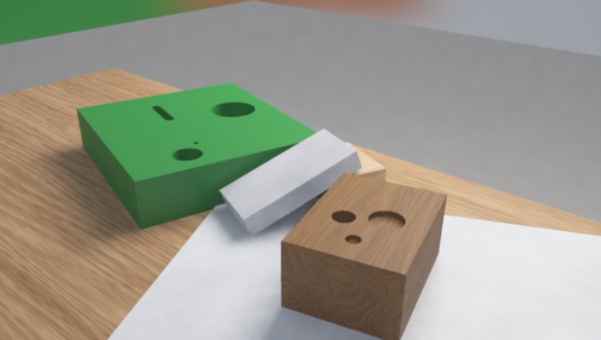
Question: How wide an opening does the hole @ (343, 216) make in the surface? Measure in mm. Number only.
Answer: 18

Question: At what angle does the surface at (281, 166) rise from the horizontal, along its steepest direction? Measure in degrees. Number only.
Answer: 21

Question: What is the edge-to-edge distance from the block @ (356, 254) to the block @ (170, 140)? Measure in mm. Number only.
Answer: 96

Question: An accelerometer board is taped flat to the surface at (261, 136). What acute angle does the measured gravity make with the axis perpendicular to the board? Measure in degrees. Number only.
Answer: 0

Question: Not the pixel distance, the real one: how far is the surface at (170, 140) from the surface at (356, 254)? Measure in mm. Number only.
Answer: 271

